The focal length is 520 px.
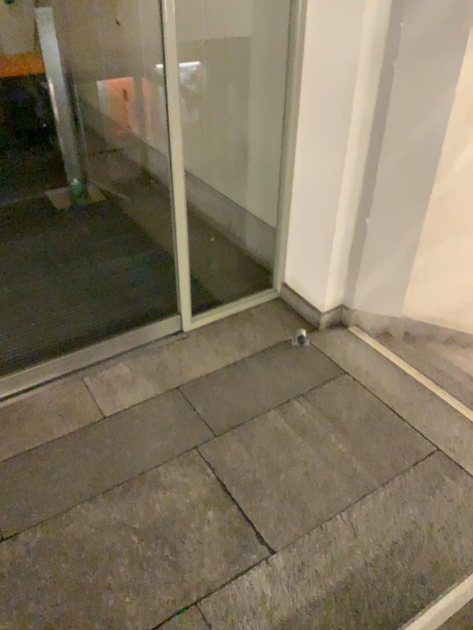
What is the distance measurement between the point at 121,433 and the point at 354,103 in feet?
5.73

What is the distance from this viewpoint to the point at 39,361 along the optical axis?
8.54ft

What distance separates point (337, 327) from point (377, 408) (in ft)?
1.98

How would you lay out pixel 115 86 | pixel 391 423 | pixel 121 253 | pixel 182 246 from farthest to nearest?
pixel 115 86 > pixel 121 253 > pixel 182 246 > pixel 391 423

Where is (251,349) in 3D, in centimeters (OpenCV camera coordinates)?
(8, 21, 271)

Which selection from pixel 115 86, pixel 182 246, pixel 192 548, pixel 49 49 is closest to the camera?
pixel 192 548

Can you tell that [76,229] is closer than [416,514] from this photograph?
No

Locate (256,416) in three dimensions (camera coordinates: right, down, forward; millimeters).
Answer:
(93, 481, 2340)

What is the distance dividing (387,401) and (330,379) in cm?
28

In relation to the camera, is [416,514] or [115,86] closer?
[416,514]

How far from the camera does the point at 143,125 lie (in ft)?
14.8

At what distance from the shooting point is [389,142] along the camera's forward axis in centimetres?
242

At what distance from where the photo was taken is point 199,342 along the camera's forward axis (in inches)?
108

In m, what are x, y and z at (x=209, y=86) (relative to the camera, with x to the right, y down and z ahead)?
(-0.17, -1.45, 3.41)

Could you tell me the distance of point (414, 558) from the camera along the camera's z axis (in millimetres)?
1813

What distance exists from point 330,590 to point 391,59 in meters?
2.06

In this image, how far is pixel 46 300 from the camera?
10.0ft

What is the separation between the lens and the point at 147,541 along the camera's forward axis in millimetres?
1858

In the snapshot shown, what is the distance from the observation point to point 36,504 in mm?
1971

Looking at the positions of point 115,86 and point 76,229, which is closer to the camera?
point 76,229

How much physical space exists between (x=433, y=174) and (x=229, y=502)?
1.98m

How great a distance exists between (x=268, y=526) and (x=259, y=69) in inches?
91.6

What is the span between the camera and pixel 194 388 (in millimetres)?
2473
